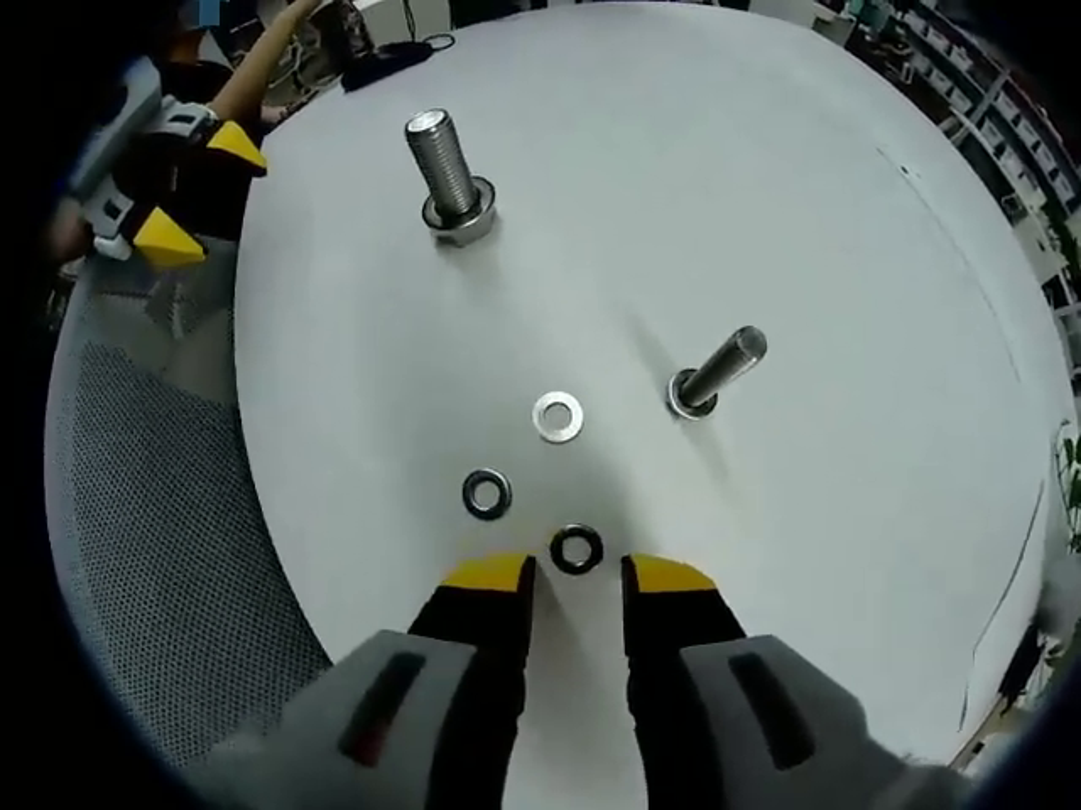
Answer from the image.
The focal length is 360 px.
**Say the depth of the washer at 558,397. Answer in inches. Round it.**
5 in

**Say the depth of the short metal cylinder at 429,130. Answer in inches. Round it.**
4 in

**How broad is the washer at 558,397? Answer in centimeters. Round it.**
2 cm

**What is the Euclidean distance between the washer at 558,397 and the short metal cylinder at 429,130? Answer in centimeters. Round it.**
12 cm

